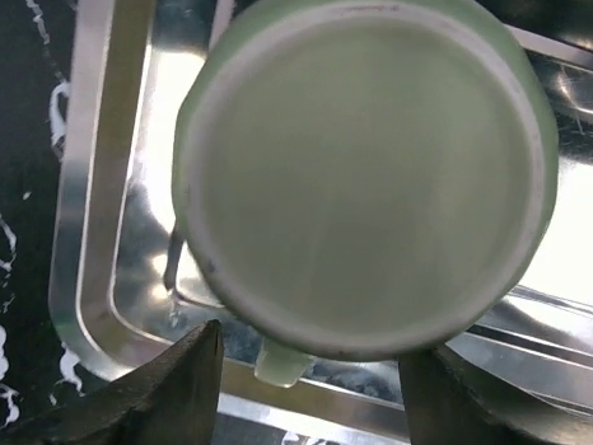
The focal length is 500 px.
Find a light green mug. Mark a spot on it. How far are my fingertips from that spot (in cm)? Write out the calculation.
Where the fingertips would meet: pixel (309, 335), depth ≈ 14.9 cm
Light green mug: pixel (365, 169), depth ≈ 9.7 cm
Ahead = object depth − fingertip depth = 9.7 − 14.9 = -5.2 cm
Right of the fingertips ≈ 1.2 cm
Down from the fingertips ≈ -3.9 cm
Distance = √(ahead² + right² + down²) = √((-5.2)² + 1.2² + (-3.9)²) = 6.6 cm
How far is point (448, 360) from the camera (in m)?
0.11
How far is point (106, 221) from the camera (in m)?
0.19
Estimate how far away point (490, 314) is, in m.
0.20
